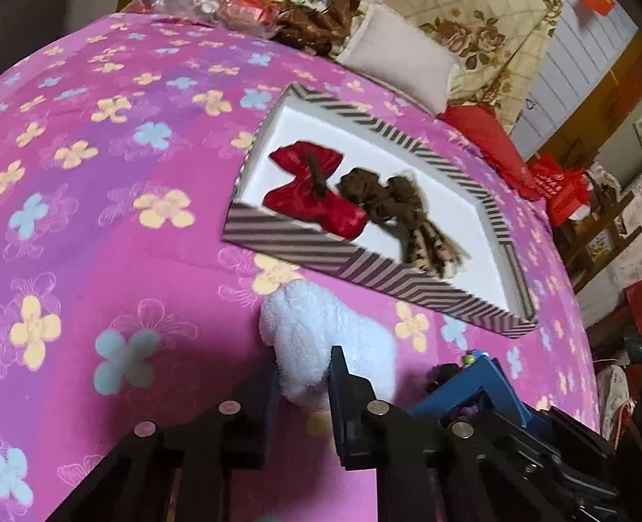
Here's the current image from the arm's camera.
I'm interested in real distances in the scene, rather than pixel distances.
Can you estimate how far the spot at pixel (115, 268) is from the spot at pixel (530, 311)?
About 0.387 meters.
Find the distance between the spot at pixel (240, 301) and the spot at pixel (428, 315).
Best guess: 0.150 meters.
So how far is the spot at pixel (427, 361) from the spot at pixel (110, 436)?
It comes to 0.209 meters.
Could you check if the spot at pixel (427, 361) is closer to the camera than 0.08 meters?
No
Would you say the spot at pixel (505, 175) is behind the spot at pixel (240, 301), depth-wise, from the camera's view?
Yes
I want to know how far the spot at pixel (428, 315) is from the camera.
Estimated at 0.215 meters.
Camera-to-spot at pixel (115, 268) range?
The depth is 0.128 meters.
please estimate depth for the spot at pixel (110, 436)
Roughly 0.083 meters from the viewpoint.
